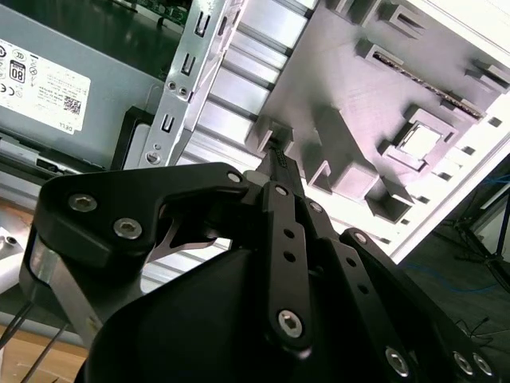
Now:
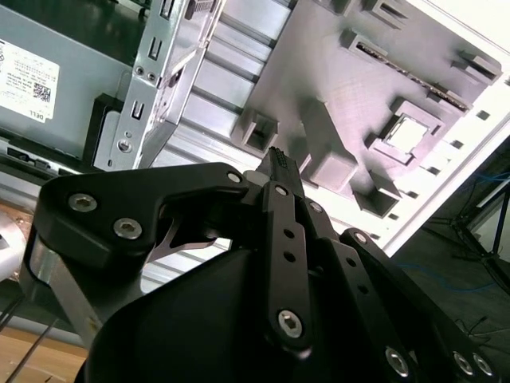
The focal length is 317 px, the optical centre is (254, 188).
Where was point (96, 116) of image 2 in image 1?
[126, 129]
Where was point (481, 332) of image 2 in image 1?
[483, 333]
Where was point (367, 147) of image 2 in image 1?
[381, 153]
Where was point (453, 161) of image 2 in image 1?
[464, 167]
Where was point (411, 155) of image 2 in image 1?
[424, 162]
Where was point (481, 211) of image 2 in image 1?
[485, 212]
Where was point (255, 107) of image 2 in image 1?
[270, 114]
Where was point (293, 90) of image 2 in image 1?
[308, 98]
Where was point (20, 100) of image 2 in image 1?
[50, 113]
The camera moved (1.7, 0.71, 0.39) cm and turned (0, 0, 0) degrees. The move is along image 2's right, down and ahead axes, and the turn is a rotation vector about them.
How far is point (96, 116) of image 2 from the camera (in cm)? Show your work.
In image 1: (126, 129)
Lens distortion: small
Without the rotation = (126, 129) rotated by (0, 0, 0) degrees = (126, 129)
Disparity in x = 126 - 96 = 30 px
Pixels from centre = 126 - 254 = -128 px
Depth = (focal length * move right - pixels from centre * move ahead) / disparity = (317 * 1.7 - (-128) * 0.39) / 30 = (538.9 - (-49.92)) / 30 = 588.82 / 30 = 19.6 cm
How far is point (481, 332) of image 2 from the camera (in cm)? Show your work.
In image 1: (483, 333)
Lens distortion: small
Without the rotation = (483, 333) rotated by (0, 0, 0) degrees = (483, 333)
Disparity in x = 483 - 481 = 2 px, too small to triangulate
Estimated depth ≈ 193.9 cm
